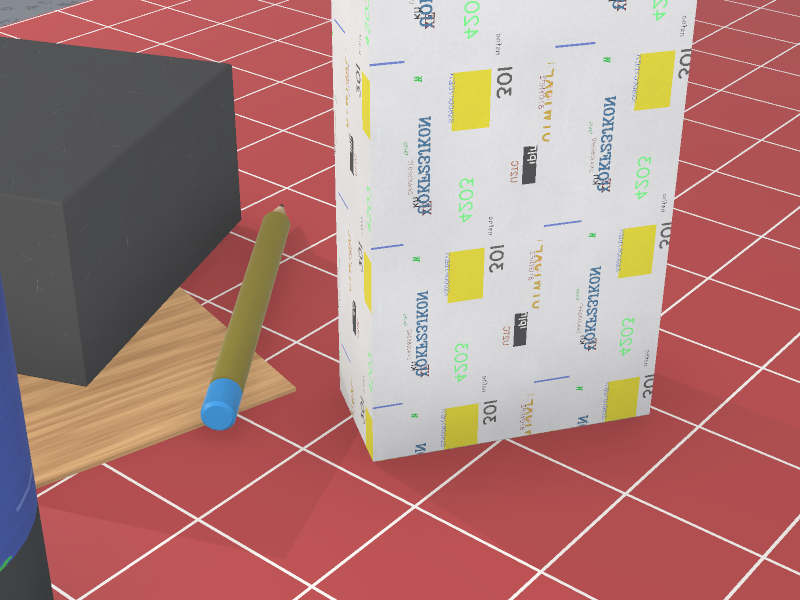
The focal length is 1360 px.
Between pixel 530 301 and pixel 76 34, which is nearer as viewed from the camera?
pixel 530 301

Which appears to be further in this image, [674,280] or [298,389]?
[674,280]

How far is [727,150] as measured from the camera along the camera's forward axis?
594 millimetres

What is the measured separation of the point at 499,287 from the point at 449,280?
15 millimetres

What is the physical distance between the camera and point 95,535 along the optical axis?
370 mm

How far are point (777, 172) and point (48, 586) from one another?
36.7 centimetres

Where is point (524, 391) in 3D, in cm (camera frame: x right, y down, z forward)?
(3.7, 2.7, 40.1)

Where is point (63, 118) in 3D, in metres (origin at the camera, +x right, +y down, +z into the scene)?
(-0.111, -0.060, 0.452)

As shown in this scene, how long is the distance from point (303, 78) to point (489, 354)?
1.022 feet

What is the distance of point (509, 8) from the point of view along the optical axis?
34.0 centimetres

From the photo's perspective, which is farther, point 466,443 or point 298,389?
point 298,389

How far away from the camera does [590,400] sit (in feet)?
1.344

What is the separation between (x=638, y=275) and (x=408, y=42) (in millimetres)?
103

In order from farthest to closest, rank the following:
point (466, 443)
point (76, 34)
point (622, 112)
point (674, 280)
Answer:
point (76, 34), point (674, 280), point (466, 443), point (622, 112)

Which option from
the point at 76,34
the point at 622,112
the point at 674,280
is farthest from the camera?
the point at 76,34

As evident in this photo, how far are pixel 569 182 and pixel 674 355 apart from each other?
104 mm

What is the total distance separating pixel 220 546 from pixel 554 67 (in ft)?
0.506

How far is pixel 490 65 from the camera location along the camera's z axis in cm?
34.6

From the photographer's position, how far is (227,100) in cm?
49.9

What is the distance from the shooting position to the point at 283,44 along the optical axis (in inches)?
27.92

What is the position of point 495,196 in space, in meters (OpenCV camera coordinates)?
(0.026, -0.028, 0.365)

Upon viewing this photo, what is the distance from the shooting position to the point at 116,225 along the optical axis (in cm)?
43.1

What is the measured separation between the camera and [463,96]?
0.348 meters
